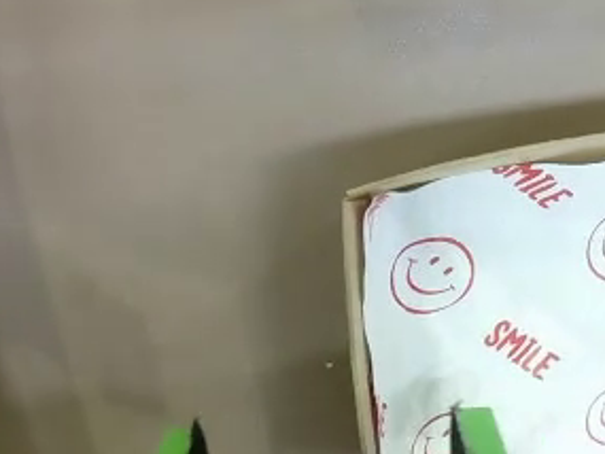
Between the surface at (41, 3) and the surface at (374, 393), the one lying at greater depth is the surface at (374, 393).
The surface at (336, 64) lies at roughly 0.151 metres from the camera.
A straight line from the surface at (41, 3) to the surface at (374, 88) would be 0.070 metres long.
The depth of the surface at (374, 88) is 0.153 metres.
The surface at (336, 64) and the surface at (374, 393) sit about 0.072 metres from each other.
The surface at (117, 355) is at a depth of 0.167 metres.
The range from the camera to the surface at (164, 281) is 0.162 metres.
